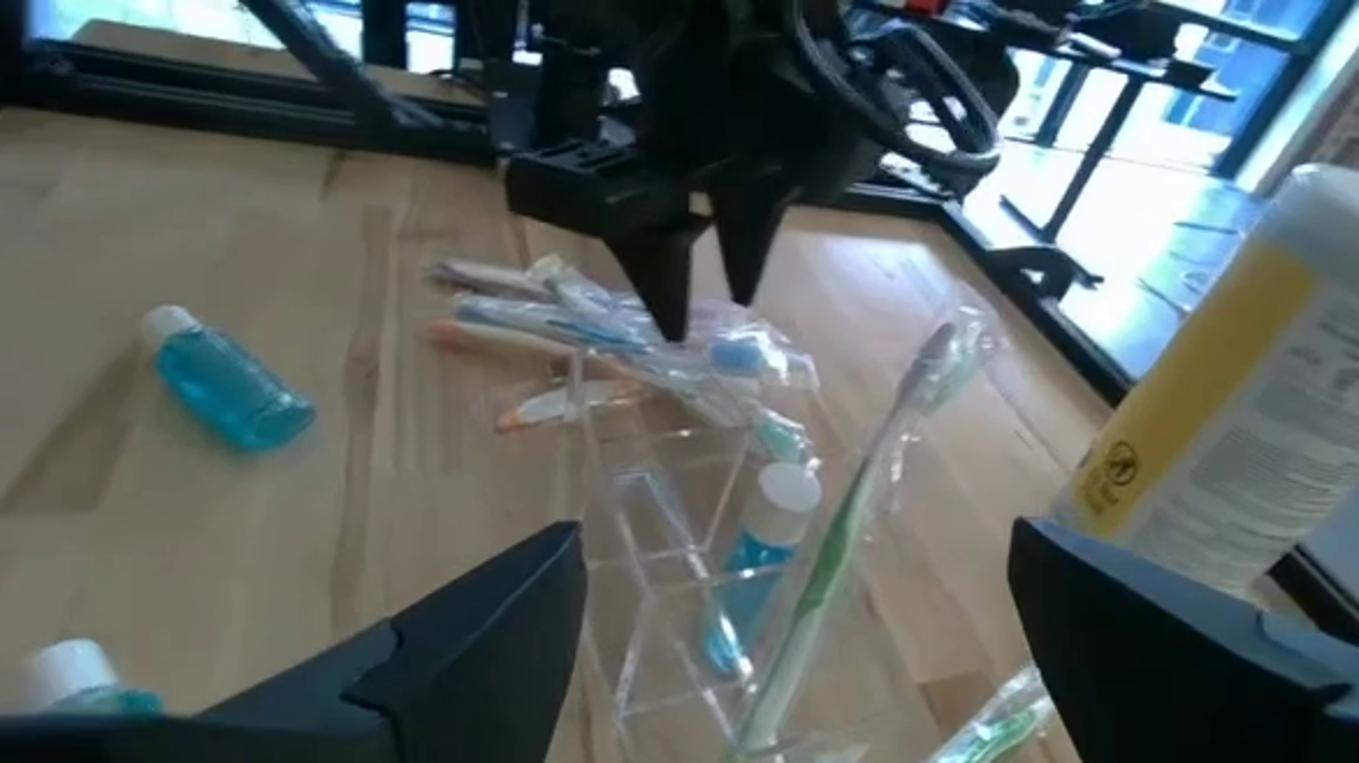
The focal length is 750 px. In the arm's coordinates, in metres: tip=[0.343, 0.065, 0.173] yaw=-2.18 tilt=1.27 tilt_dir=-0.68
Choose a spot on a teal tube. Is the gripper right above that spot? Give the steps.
Teal tube: pixel (761, 539)
Where the gripper would land: below the picture
Gap right in the picture ≈ 0.020 m
Gap up in the picture ≈ 0.104 m
Picture right, in the arm's axes = (cos(yaw), sin(yaw)) = (cos(-2.18), sin(-2.18)) = (-0.572, -0.820)
Picture up, in the arm's axes = (-sin(yaw), cos(yaw)) = (0.820, -0.572)
Move = gap right × picture right + gap up × picture up = 0.020 × (-0.572, -0.820) + 0.104 × (0.820, -0.572) = (0.074, -0.076) m
New position = tip + move = (0.343, 0.065) + (0.074, -0.076) = (0.417, -0.011) m
Length of the move = √(0.074² + (-0.076)²) = 0.106 m
Lined up (within 0.02 m)? 0.106 ≥ 0.02, so no
